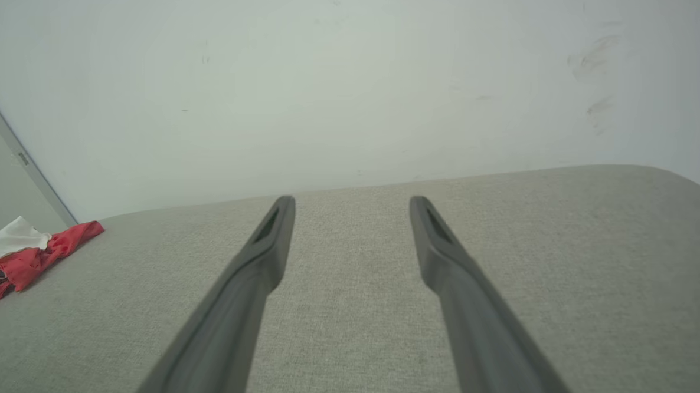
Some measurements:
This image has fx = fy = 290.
The depth of pixel (387,315) is 0.25 m.
The range from the camera to pixel (79,347) is 0.29 m.
A string stretched from pixel (336,56) to pixel (227,66) would measure 0.24 m.
Between pixel (507,275) and pixel (227,66), the one that comes first in depth is pixel (507,275).
From the viewpoint of this photo, pixel (336,56) is 0.56 m away.
The Euclidean distance from pixel (79,347) to pixel (87,280) measures 0.14 m.
Pixel (87,280) sits 0.39 m from the camera.
Measured from the camera, pixel (159,344) is 0.27 m away.
